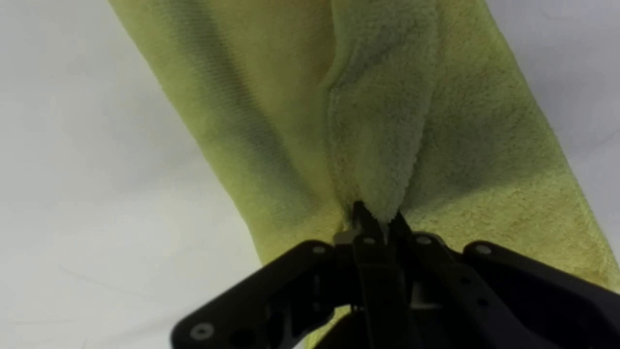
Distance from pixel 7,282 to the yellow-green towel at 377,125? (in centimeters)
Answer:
It's about 23.0 centimeters.
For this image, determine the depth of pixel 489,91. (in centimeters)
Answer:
It's about 15.5 centimeters away.
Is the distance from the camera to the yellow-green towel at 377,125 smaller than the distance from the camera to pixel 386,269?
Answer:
Nope.
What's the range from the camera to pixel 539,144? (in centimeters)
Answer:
Its depth is about 16.1 centimeters.
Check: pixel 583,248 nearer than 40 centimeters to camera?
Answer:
Yep.
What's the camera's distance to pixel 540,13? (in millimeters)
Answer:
Looks like 148 millimeters.
